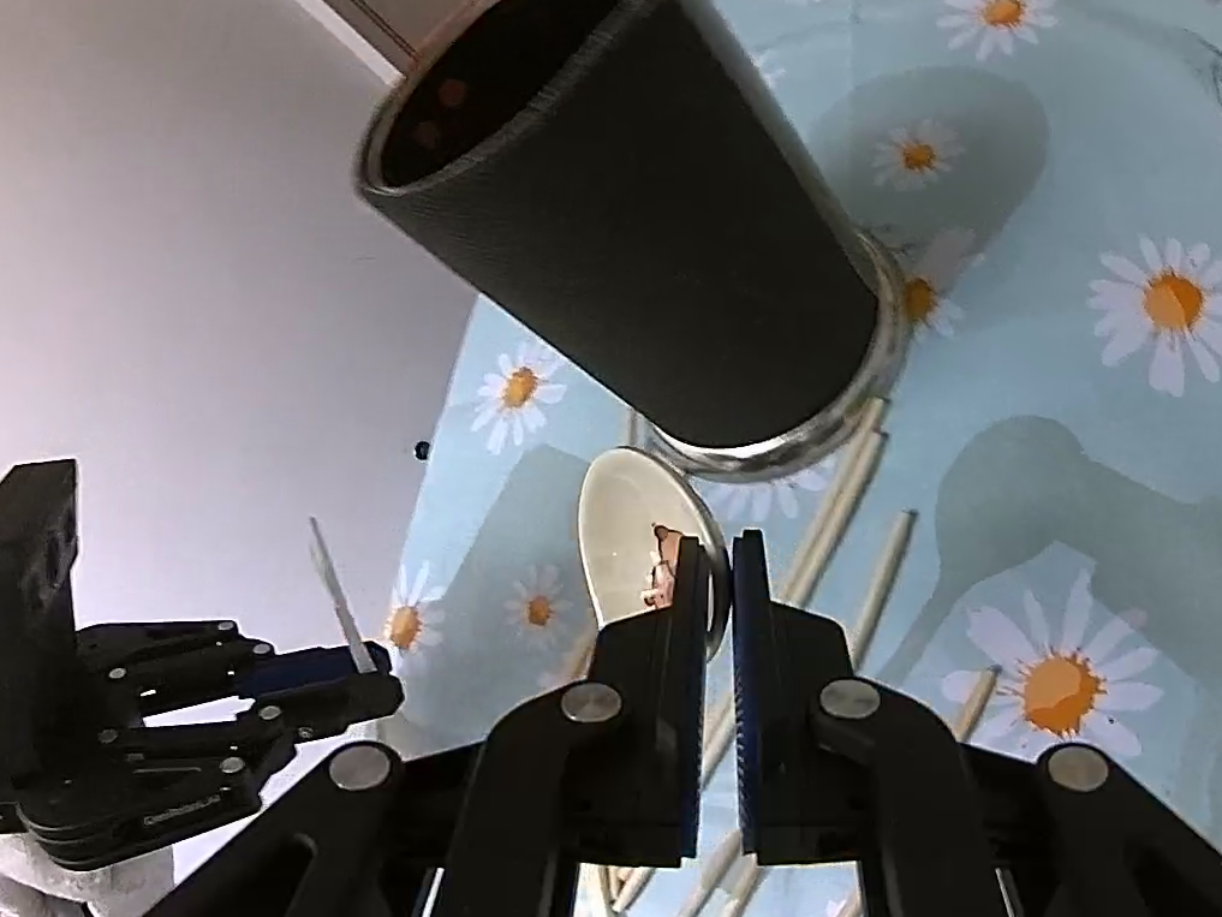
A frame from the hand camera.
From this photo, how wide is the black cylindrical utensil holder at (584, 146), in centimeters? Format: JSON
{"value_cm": 9.3}
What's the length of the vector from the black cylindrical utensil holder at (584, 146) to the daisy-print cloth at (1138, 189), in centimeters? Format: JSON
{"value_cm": 20.8}
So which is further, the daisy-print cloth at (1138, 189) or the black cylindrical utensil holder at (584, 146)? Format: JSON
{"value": "daisy-print cloth"}
